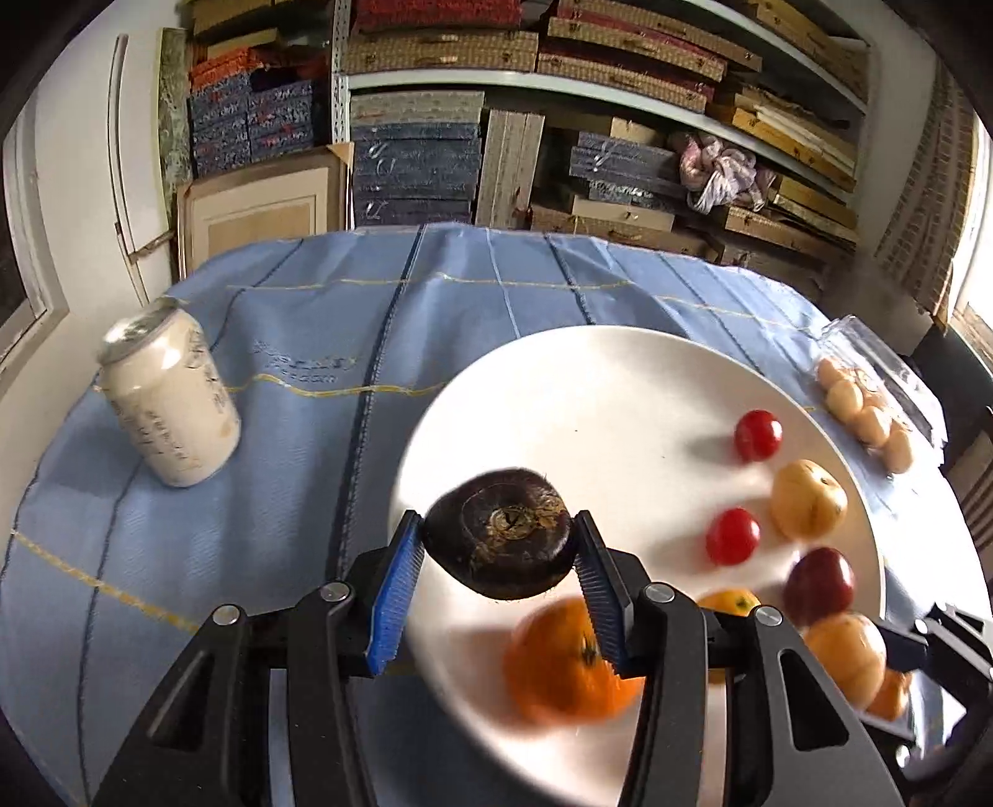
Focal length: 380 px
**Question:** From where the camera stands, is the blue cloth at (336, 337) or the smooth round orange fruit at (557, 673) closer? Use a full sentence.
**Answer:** Looking at the blue cloth at (336, 337) and the smooth round orange fruit at (557, 673), what sits nearer the lens is the smooth round orange fruit.

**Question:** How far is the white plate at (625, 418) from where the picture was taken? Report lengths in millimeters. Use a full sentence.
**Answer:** Seen from the camera, the white plate at (625, 418) lies at a depth of 212 mm.

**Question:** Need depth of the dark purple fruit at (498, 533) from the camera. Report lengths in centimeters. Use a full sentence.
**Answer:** In this image, the depth of the dark purple fruit at (498, 533) is roughly 10.6 cm.

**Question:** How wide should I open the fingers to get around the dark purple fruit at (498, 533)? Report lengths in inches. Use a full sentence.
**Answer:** From the image, the width of the dark purple fruit at (498, 533) is estimated at 1.6 in.

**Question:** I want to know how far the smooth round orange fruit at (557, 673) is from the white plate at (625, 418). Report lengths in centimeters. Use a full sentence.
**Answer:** Between the smooth round orange fruit at (557, 673) and the white plate at (625, 418), the distance is 15.5 cm.

